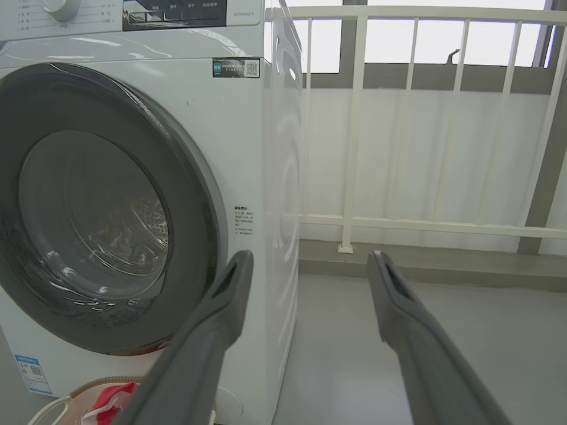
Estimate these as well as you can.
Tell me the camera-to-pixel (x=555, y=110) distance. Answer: 103.2 cm
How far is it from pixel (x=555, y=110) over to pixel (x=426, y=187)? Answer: 55.0 cm
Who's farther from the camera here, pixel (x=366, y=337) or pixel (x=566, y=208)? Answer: pixel (x=566, y=208)
